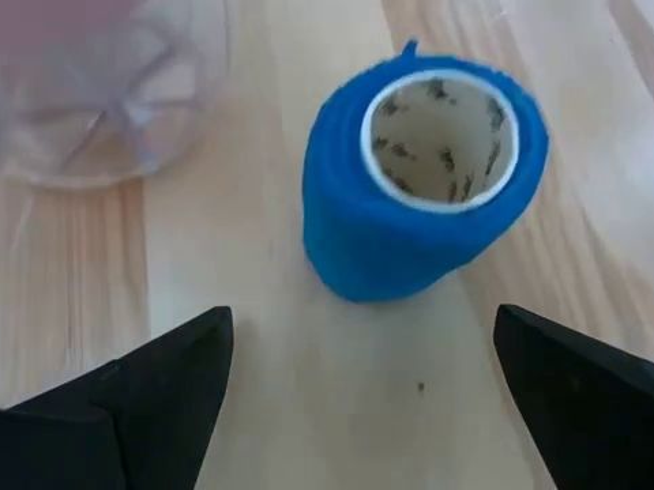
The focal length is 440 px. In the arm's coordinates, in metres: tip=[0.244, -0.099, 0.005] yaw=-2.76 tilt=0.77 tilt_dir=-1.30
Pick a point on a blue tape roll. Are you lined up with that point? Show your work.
Blue tape roll: at (384, 247)
Where the gripper would land if lowered straight down: (359, 339)
Offset right in the picture ≈ -0.002 m
Offset up in the picture ≈ 0.008 m
Picture right, in the arm's axes = (cos(yaw), sin(yaw)) = (cos(-2.76), sin(-2.76)) = (-0.928, -0.372)
Picture up, in the arm's axes = (-sin(yaw), cos(yaw)) = (0.372, -0.928)
Move = offset right × picture right + offset up × picture up = -0.002 × (-0.928, -0.372) + 0.008 × (0.372, -0.928) = (0.005, -0.007) m
Goal = tip + move = (0.244, -0.099) + (0.005, -0.007) = (0.249, -0.106) m
Length of the move = √(0.005² + (-0.007)²) = 0.009 m
Lined up (within 0.02 m)? 0.009 < 0.02, so yes
